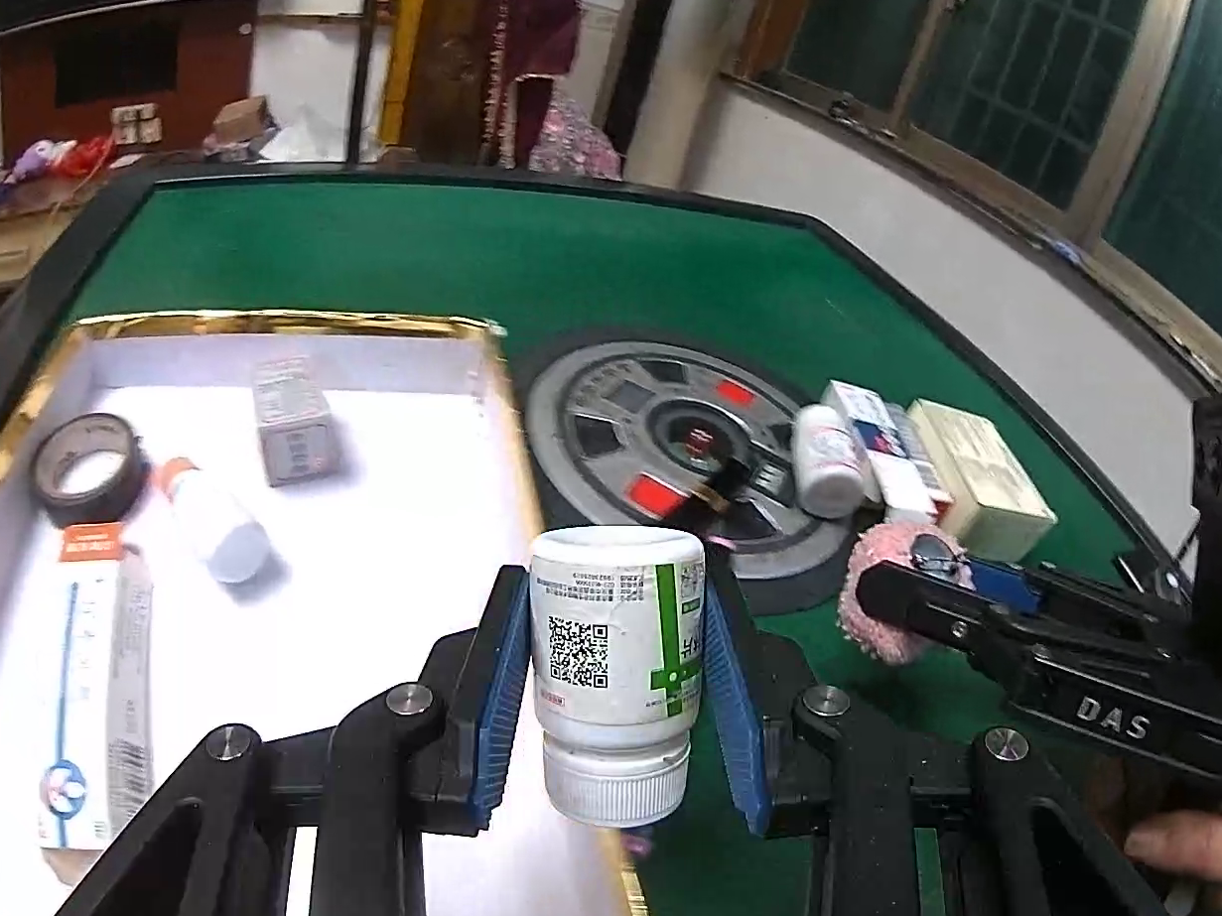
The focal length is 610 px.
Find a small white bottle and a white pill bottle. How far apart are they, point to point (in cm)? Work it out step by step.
Small white bottle: at (214, 523), depth ≈ 18.3 cm
White pill bottle: at (614, 668), depth ≈ 9.6 cm
Difference across the image ≈ 14.2 cm
Depth difference = 18.3 − 9.6 = 8.7 cm
Distance = √(difference across the image² + depth difference²) = √(14.2² + 8.7²) = 16.7 cm
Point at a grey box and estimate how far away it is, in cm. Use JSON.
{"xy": [292, 434], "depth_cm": 22.6}
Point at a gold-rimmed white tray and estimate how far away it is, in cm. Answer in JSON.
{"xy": [383, 547], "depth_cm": 23.1}
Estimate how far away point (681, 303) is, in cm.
47.7
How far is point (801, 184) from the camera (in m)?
1.677
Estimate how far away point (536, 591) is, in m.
0.104
